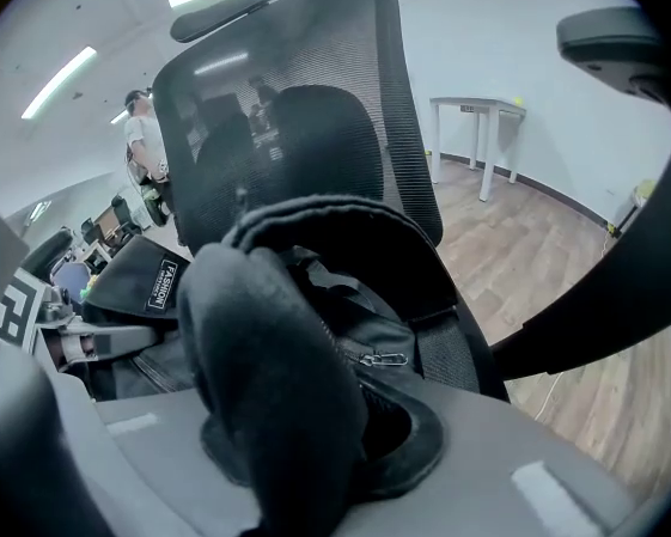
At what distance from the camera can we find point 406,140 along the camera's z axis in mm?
194

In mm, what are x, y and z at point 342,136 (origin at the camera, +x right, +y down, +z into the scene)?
(11, -172, 206)

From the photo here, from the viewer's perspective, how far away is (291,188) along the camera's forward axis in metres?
0.238

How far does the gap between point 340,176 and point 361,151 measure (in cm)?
4.3

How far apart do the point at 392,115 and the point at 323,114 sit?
0.296 ft

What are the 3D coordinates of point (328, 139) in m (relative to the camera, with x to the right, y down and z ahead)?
(-0.008, -0.171, 0.210)

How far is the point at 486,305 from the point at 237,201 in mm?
912

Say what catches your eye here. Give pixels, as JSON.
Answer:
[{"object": "zip puller", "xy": [388, 358]}, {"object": "white table", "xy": [475, 113]}]

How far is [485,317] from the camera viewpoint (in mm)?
600

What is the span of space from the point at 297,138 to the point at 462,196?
156.4cm

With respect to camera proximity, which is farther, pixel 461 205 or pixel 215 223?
pixel 461 205

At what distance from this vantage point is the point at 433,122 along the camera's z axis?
1164 millimetres

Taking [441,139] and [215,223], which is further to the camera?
[441,139]

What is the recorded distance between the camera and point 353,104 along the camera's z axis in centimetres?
18.8

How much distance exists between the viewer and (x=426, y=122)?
6.244 feet

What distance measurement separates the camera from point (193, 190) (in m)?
0.252

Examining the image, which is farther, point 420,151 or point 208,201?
point 208,201

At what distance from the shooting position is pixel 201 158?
23.1cm
